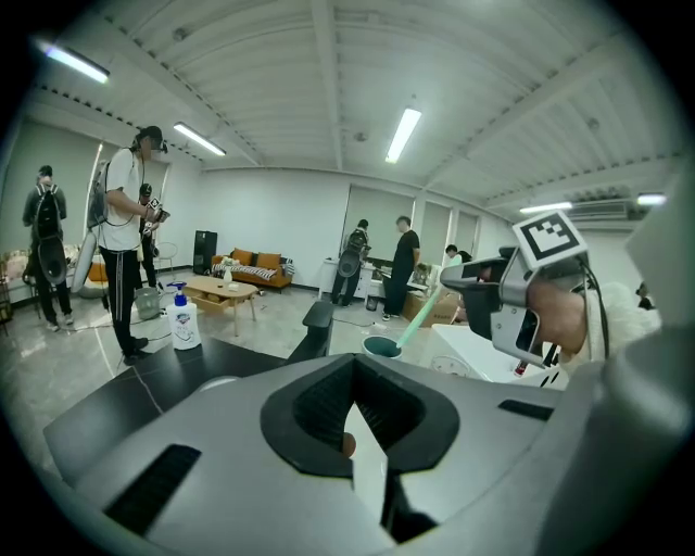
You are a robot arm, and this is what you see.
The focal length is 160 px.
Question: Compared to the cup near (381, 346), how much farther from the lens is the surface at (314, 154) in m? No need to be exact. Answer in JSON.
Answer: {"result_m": 2.5}

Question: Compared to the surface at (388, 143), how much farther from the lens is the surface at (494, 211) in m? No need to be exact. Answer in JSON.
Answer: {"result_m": 1.0}

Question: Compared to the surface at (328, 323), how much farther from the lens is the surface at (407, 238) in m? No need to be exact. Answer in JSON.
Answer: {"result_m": 2.2}

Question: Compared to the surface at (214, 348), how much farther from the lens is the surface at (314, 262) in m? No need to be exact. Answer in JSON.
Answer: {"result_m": 3.2}

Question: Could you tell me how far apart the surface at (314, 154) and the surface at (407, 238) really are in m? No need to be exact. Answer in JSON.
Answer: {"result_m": 2.5}

